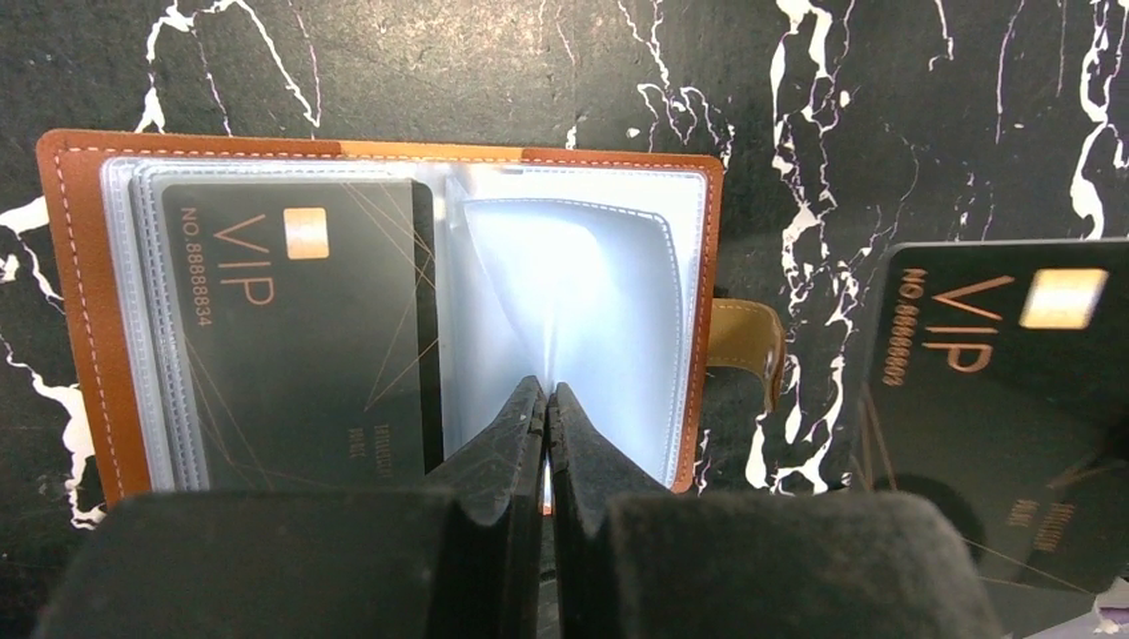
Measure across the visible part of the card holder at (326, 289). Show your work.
Real size ≈ 16.1 cm
Edges: (68, 315), (712, 335)
Size in pixels = √((712 − 68)² + (335 − 315)²) = 644 px
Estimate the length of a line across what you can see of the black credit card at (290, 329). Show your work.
Real size ≈ 5.5 cm
Edges: (180, 334), (436, 323)
Size in pixels = √((436 − 180)² + (334 − 323)²) = 256 px
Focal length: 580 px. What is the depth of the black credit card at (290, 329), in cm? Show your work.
Depth = focal length × real size / size in pixels = 580 × 5.5 / 256 = 12.5 cm
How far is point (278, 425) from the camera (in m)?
0.13
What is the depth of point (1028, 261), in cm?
9.0
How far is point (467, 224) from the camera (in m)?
0.14
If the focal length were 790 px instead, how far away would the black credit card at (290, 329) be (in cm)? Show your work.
Depth = focal length × real size / size in pixels = 790 × 5.5 / 256 = 17.0 cm
